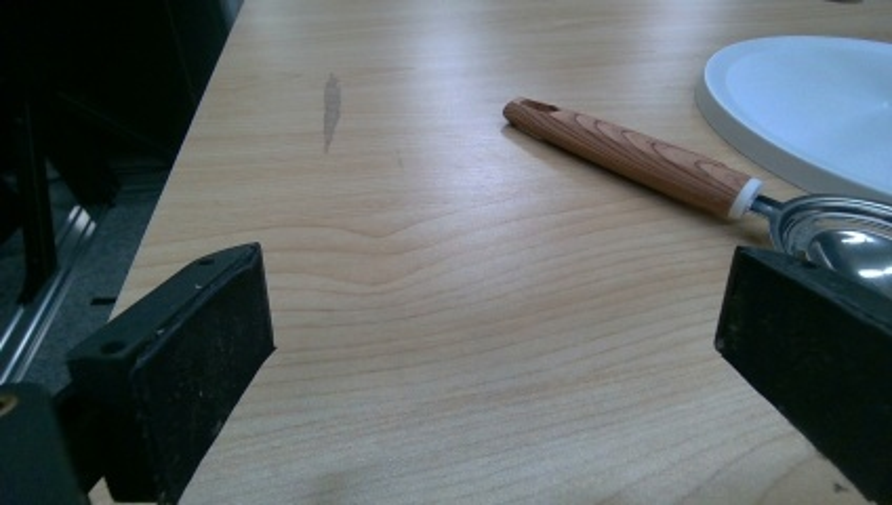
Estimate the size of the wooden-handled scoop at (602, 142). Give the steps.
Actual span ≈ 12.8 cm
Edge pixels: (507, 104), (773, 211)
Apparent span = √((773 − 507)² + (211 − 104)²) = 287 px
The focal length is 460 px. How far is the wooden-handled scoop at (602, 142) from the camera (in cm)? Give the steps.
Distance = focal length × actual span ÷ apparent span = 460 × 12.8 ÷ 287 = 20.5 cm
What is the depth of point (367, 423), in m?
0.12
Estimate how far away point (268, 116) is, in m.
0.25
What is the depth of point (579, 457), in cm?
11.9
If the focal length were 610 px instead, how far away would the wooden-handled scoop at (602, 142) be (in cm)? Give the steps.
Distance = focal length × actual span ÷ apparent span = 610 × 12.8 ÷ 287 = 27.2 cm
